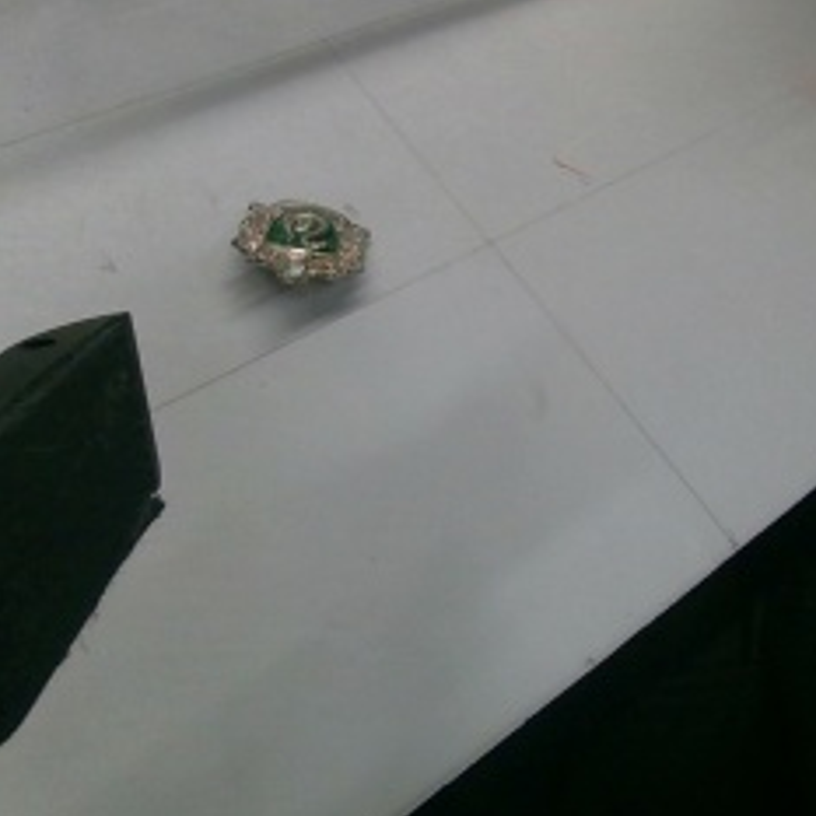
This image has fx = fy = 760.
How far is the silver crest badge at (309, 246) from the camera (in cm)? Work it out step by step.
Real span ≈ 3.2 cm
Endpoints: (242, 224), (362, 264)
Span in the image = √((362 - 242)² + (264 - 224)²) = 126 px
Distance = focal length × real span / span in the image = 760 × 3.2 / 126 = 19.3 cm
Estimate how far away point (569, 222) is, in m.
0.230
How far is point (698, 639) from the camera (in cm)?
18.2
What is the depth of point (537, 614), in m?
0.177
